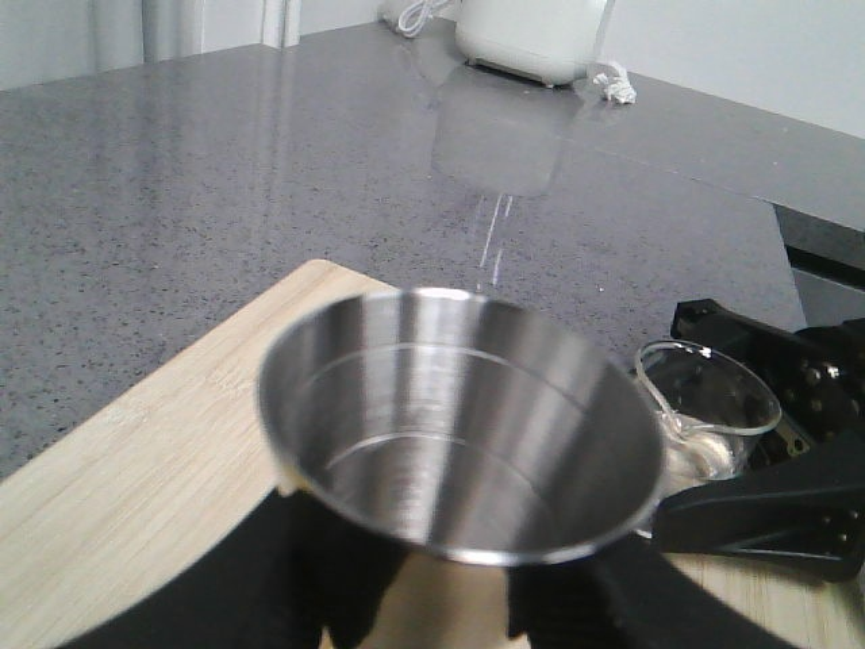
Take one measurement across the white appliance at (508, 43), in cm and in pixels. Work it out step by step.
True size ≈ 20.9 cm
Endpoints: (457, 43), (600, 43)
Size in pixels = 600 − 457 = 143 px
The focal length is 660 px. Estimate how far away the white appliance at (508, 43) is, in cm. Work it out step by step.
Depth = focal length × true size / size in pixels = 660 × 20.9 / 143 = 96.5 cm
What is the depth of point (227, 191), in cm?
45.9
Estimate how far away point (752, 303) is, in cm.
49.1
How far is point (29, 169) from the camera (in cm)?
42.1
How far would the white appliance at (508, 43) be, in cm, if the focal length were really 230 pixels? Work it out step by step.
Depth = focal length × true size / size in pixels = 230 × 20.9 / 143 = 33.6 cm
